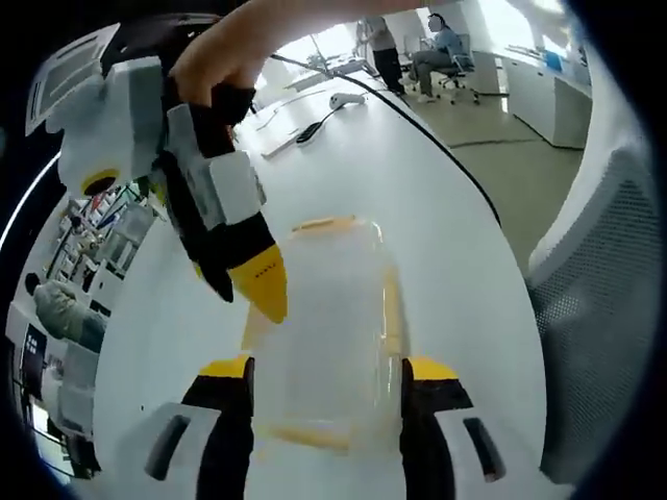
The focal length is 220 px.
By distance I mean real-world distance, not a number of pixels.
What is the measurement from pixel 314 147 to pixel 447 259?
0.423 metres

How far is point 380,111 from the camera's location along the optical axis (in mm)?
497

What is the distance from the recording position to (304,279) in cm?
26.4

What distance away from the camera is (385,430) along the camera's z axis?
13.7 centimetres

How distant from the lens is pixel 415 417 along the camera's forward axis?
0.059 meters

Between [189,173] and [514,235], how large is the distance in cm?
145.7

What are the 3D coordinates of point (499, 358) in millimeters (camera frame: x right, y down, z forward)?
(148, 89, 134)

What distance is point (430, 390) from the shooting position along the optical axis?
0.071 metres

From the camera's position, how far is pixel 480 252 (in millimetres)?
196

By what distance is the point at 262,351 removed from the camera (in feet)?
0.744

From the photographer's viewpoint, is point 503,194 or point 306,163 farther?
point 503,194

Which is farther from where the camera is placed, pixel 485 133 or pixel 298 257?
pixel 485 133

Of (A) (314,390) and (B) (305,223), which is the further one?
(B) (305,223)

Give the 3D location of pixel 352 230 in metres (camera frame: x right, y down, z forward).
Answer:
(0.029, -0.034, 0.281)

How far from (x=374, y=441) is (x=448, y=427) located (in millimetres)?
131

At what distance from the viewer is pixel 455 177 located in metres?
0.267

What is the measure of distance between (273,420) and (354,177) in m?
0.361

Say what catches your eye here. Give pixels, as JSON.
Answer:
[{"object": "grey mesh chair", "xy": [599, 313]}, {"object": "clear plastic food container", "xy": [328, 323]}]
